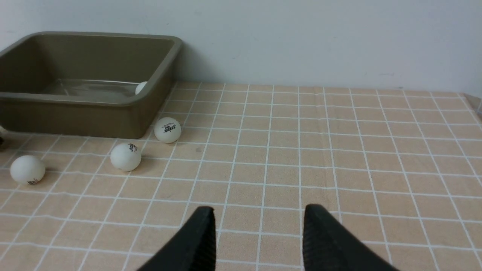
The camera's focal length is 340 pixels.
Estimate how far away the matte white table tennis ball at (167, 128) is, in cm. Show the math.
Physical size ≈ 4.0 cm
Endpoints: (167, 117), (167, 143)
Apparent size = 143 - 117 = 26 px
Distance from the camera = focal length * physical size / apparent size = 340 * 4.0 / 26 = 52.3 cm
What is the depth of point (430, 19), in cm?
55.4
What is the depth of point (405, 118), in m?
0.571
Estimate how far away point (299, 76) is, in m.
0.652
